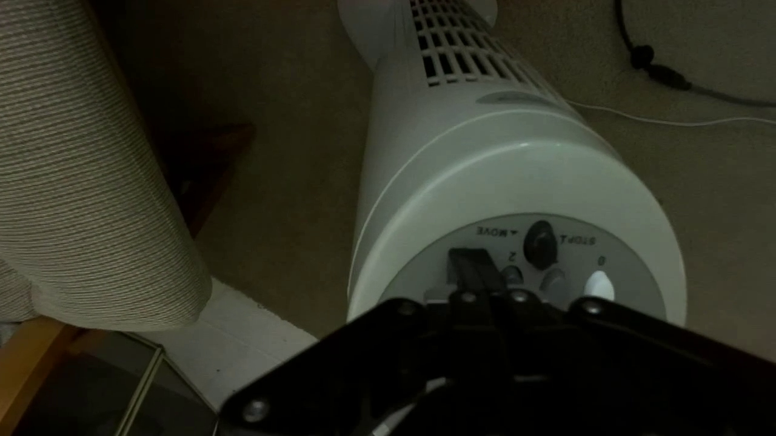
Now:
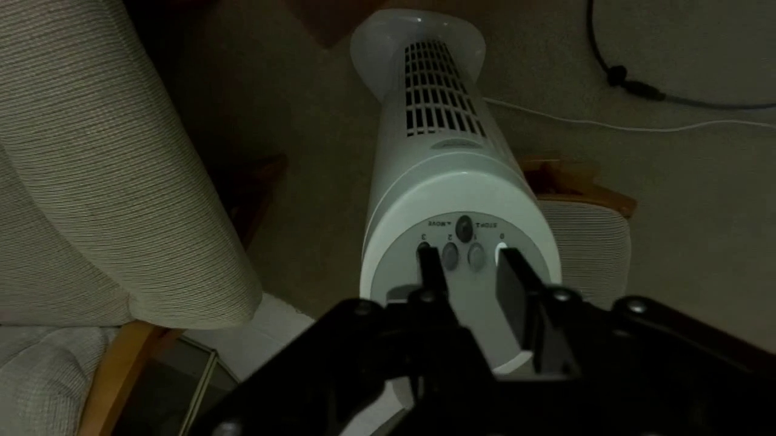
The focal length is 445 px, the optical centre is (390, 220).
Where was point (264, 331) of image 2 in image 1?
[219, 326]
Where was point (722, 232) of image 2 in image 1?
[728, 241]
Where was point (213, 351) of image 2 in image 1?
[159, 347]
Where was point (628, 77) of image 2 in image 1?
[654, 60]
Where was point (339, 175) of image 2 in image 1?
[316, 151]
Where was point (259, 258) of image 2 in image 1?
[216, 242]
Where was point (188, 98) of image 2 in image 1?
[136, 44]
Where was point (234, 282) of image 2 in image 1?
[173, 273]
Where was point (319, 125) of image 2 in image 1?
[296, 90]
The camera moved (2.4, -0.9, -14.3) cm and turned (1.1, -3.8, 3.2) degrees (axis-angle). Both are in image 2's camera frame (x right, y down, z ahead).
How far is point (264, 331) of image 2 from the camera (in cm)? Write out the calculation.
Same point in image 1: (219, 326)
Lens distortion: small
With the camera's turn undone = (219, 326) rotated by (-1.1, 3.8, -3.2) degrees = (258, 341)
Disparity in y = 341 - 331 = 10 px
Pixels from centre = 341 - 220 = 121 px
Depth = (focal length * move down - pixels from centre * move ahead) / disparity = (445 * (-0.9) - 121 * (-14.3)) / 10 = (-400.5 - (-1730.3)) / 10 = 1329.8 / 10 = 133.0 cm
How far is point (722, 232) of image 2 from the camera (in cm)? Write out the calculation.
Same point in image 1: (728, 241)
Lens distortion: small
With the camera's turn undone = (728, 241) rotated by (-1.1, 3.8, -3.2) degrees = (778, 230)
Disparity in x = 778 - 722 = 56 px
Pixels from centre = 778 - 390 = 388 px
Depth = (focal length * move right - pixels from centre * move ahead) / disparity = (445 * 2.4 - 388 * (-14.3)) / 56 = (1068 - (-5548.4)) / 56 = 6616.4 / 56 = 118.1 cm
